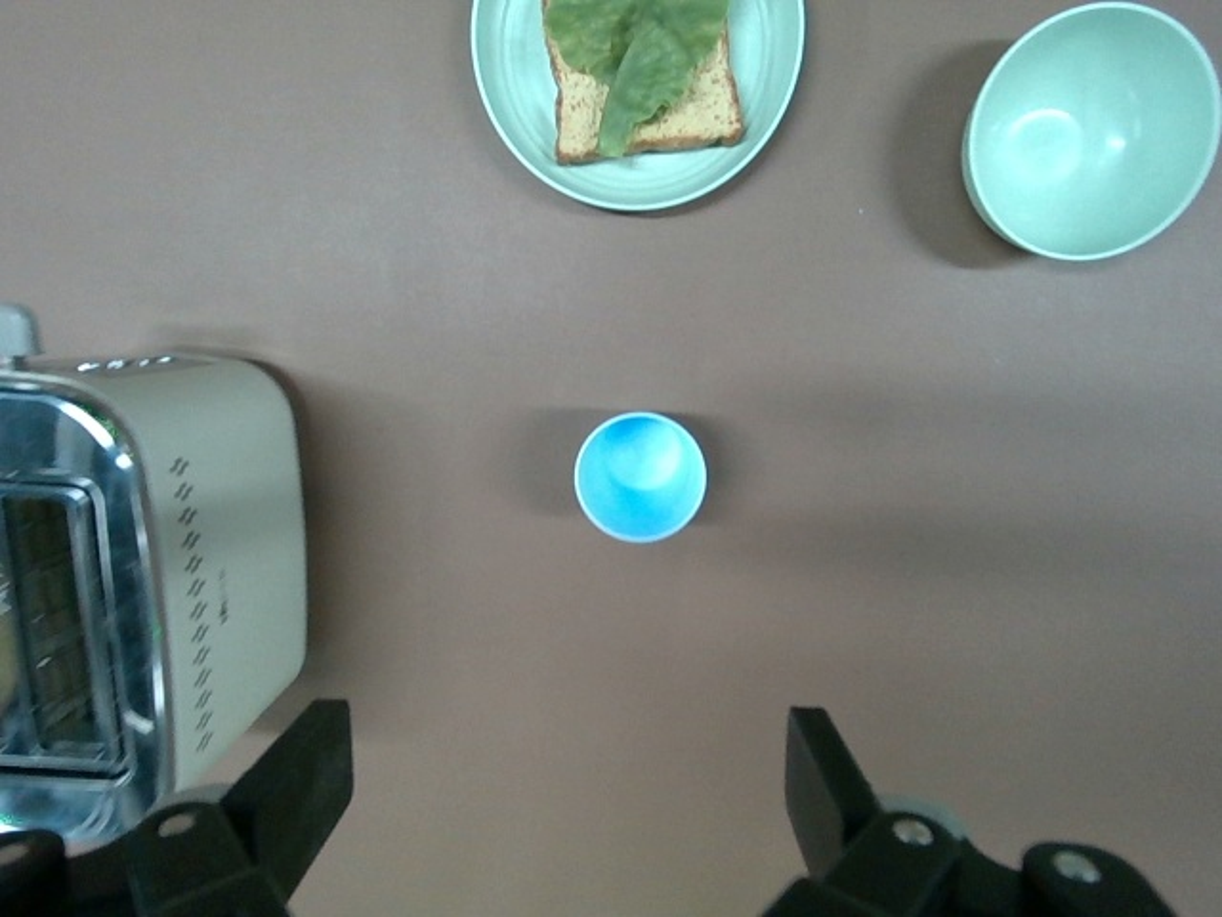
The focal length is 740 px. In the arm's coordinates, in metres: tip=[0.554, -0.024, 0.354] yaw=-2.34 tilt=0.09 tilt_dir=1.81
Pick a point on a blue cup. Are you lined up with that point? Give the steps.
Blue cup: at (638, 476)
Spot straight below the gripper: (627, 472)
Gap right in the picture ≈ 0.007 m
Gap up in the picture ≈ -0.003 m
Picture right, in the arm's axes = (cos(yaw), sin(yaw)) = (cos(-2.34), sin(-2.34)) = (-0.696, -0.718)
Picture up, in the arm's axes = (-sin(yaw), cos(yaw)) = (0.718, -0.696)
Move = gap right · picture right + gap up · picture up = 0.007 · (-0.696, -0.718) + (-0.003) · (0.718, -0.696) = (-0.007, -0.003) m
New position = tip + move = (0.554, -0.024) + (-0.007, -0.003) = (0.547, -0.027) m
Length of the move = √((-0.007)² + (-0.003)²) = 0.008 m
Lined up (within 0.02 m)? 0.008 < 0.02, so yes
